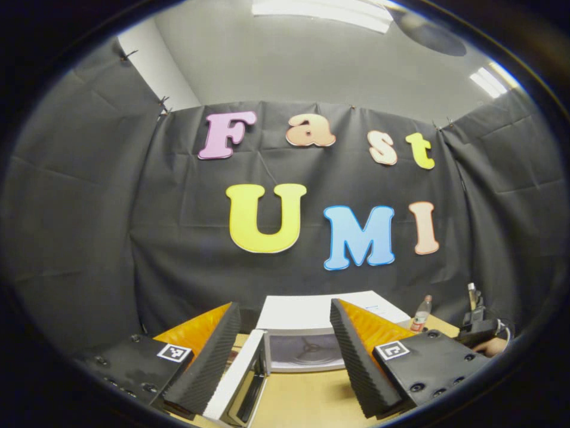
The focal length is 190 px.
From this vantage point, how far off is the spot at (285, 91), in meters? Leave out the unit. 1.962
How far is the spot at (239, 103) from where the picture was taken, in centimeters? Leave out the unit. 96.3
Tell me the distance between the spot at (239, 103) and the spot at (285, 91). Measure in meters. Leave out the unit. 1.440
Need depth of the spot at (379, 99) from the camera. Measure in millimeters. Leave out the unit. 1776
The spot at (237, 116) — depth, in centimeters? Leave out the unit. 93.6
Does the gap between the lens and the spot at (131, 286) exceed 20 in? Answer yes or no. Yes.
